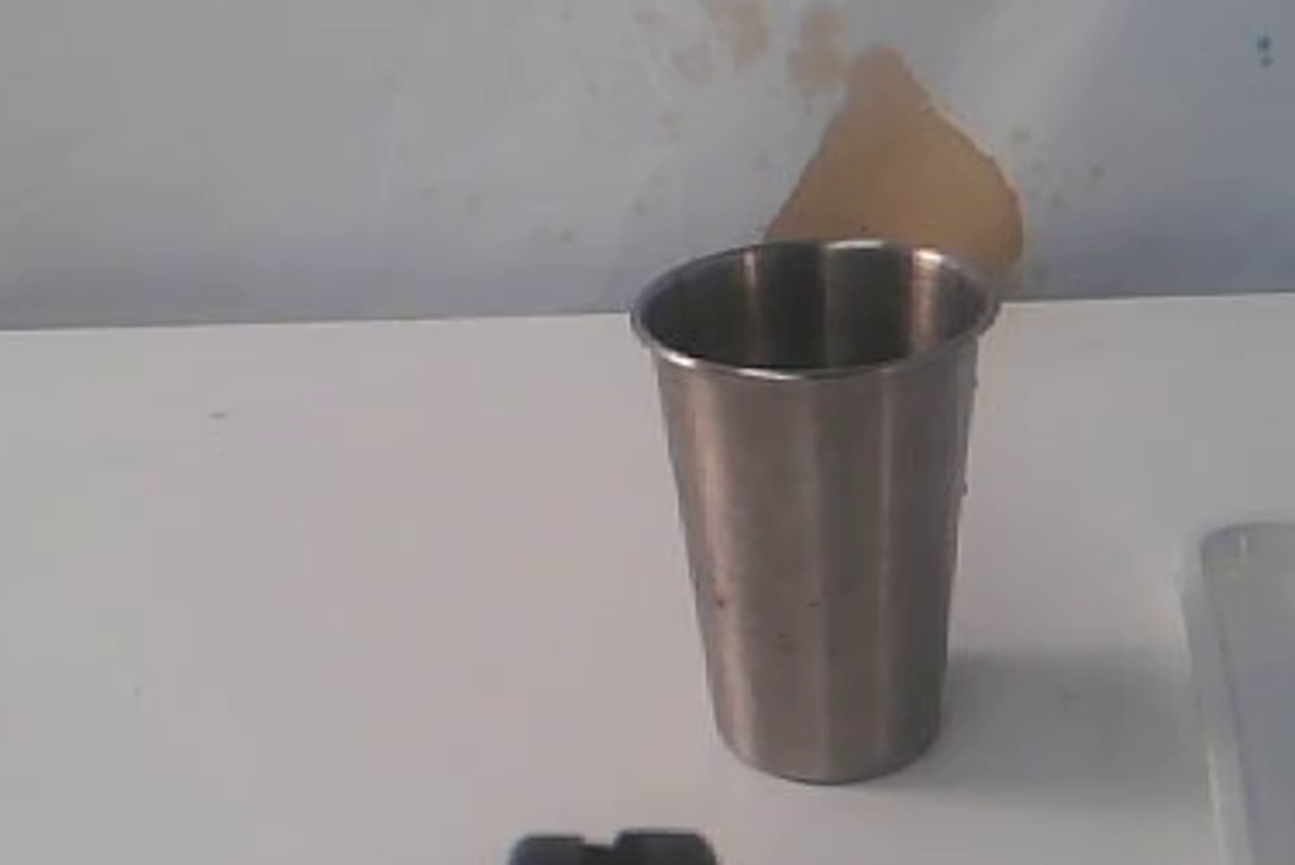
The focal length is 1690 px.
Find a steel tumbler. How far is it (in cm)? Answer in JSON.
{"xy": [817, 518], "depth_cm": 37.4}
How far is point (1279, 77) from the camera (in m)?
0.689
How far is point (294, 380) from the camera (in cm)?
69.6
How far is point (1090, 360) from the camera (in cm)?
64.8
